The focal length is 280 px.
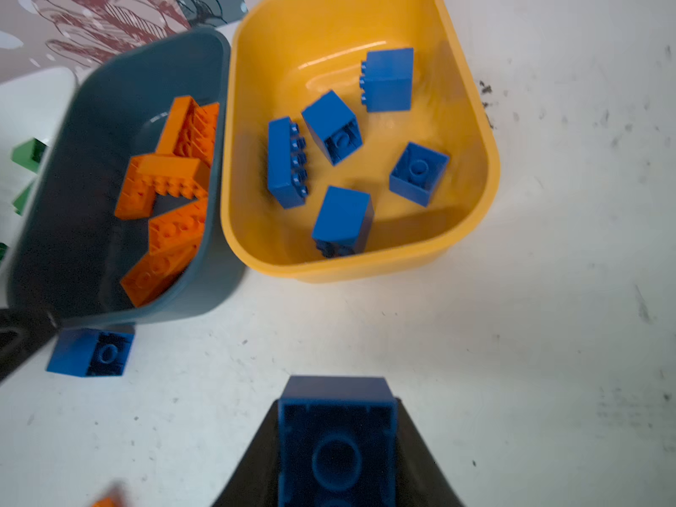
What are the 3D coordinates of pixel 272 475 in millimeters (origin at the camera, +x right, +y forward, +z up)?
(-16, 70, -50)

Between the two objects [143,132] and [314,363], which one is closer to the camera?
[314,363]

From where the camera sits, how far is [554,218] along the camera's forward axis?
19.6 cm

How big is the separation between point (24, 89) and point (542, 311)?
526mm

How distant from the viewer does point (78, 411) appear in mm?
229

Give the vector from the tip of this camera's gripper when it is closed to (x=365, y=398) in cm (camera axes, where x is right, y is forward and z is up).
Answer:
(0.9, -1.9, 1.3)

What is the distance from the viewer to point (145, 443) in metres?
0.209

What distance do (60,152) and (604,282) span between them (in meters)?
0.423

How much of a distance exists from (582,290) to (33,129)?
0.569m

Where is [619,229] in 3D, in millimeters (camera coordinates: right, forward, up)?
(183, 185, 15)

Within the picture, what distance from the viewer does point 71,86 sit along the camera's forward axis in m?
0.272

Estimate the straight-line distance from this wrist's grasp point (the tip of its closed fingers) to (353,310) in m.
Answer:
0.113

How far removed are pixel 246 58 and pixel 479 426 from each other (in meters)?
0.308

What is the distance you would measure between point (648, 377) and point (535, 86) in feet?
0.677

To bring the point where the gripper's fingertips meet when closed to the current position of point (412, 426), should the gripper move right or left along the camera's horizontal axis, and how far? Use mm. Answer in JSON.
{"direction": "right", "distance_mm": 22}

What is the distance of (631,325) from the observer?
0.168 metres

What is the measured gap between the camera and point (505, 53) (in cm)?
24.9

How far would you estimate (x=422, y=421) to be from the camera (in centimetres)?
17.6

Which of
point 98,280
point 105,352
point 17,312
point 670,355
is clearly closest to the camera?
point 17,312

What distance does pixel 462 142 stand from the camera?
0.597ft

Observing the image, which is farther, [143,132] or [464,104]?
[143,132]

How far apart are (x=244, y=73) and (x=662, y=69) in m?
0.323

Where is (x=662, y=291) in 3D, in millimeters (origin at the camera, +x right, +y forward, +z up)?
(193, 169, -21)

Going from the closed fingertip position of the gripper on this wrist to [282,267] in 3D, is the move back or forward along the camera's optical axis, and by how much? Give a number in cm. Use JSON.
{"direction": "forward", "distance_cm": 6.1}

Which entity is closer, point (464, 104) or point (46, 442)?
point (464, 104)

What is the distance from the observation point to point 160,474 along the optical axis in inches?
7.86

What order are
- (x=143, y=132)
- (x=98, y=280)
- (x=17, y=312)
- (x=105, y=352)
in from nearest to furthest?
1. (x=17, y=312)
2. (x=105, y=352)
3. (x=98, y=280)
4. (x=143, y=132)
